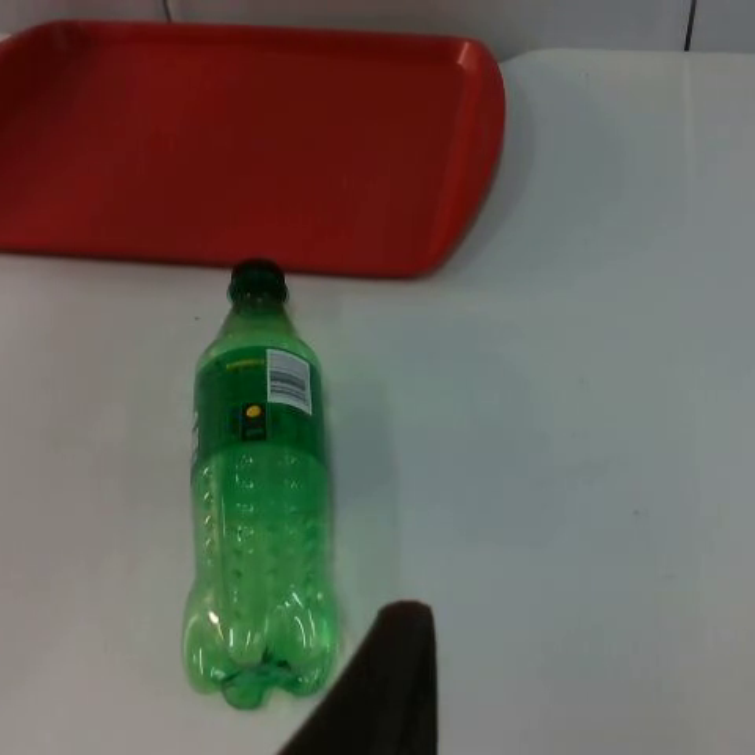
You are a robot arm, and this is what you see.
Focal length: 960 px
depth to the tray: 66 cm.
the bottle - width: 6 cm.
